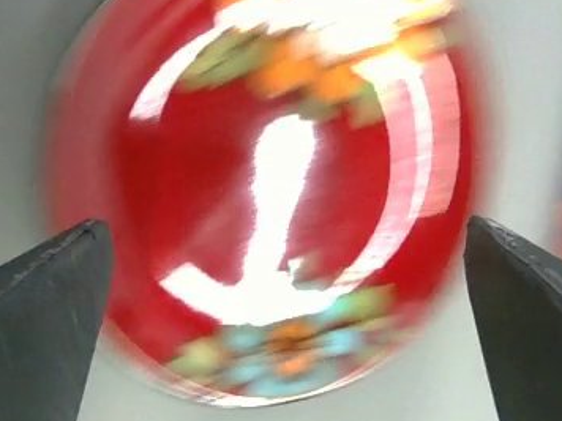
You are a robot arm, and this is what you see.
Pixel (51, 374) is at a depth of 117 millimeters.
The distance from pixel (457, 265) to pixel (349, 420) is 77 millimeters.
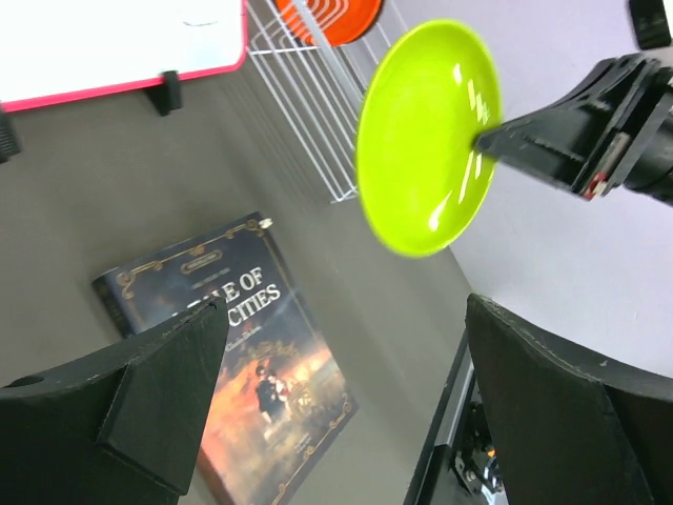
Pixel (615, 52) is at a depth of 604 millimeters.
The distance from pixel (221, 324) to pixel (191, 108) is 312 millimeters.
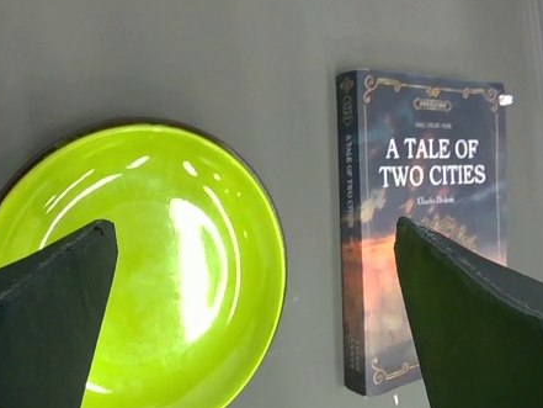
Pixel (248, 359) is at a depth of 260 millimeters.
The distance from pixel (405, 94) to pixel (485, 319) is 258 millimeters.
